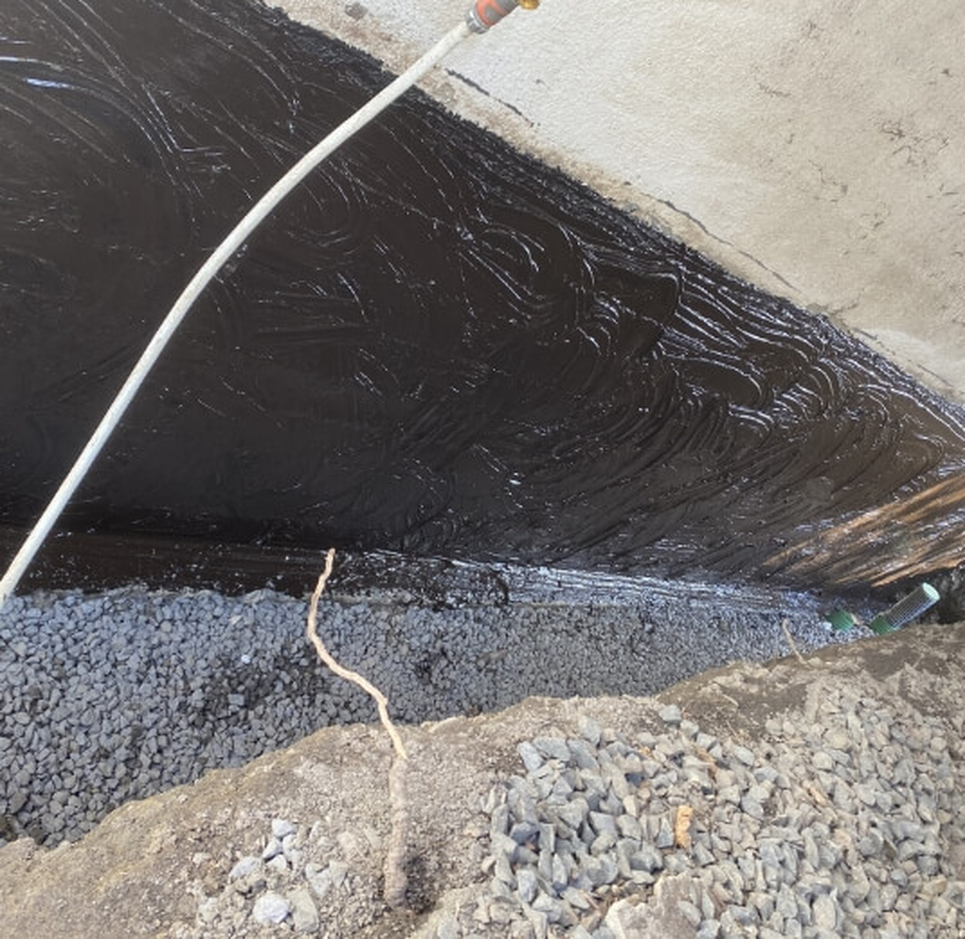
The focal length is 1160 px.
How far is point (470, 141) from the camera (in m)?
1.923
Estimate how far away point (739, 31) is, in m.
1.753
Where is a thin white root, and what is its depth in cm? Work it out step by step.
Location: (398, 747)
Opposite edges: (330, 549), (402, 905)
Span in pixels = √((402 - 330)² + (905 - 549)²) = 363 px
True span ≈ 50.0 cm
Distance = focal length · true span / span in pixels = 1160 · 50.0 / 363 = 159.8 cm
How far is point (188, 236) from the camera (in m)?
1.942
